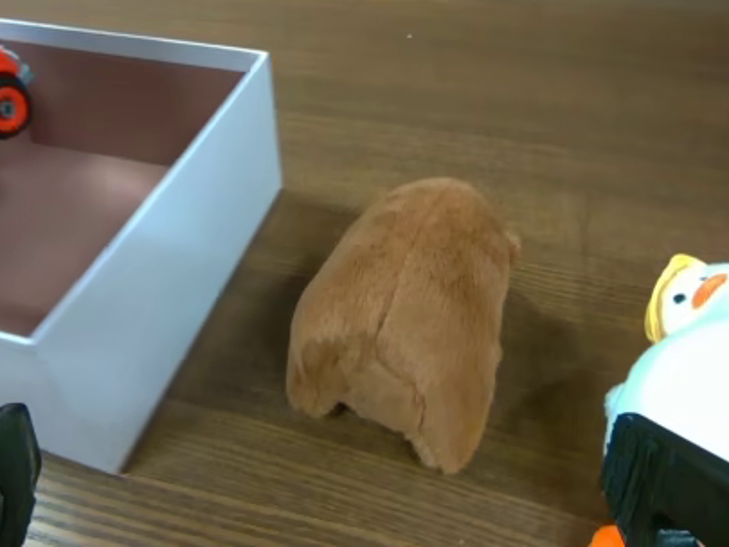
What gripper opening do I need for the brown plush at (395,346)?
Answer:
7.1 centimetres
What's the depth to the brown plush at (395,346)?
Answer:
19.5 centimetres
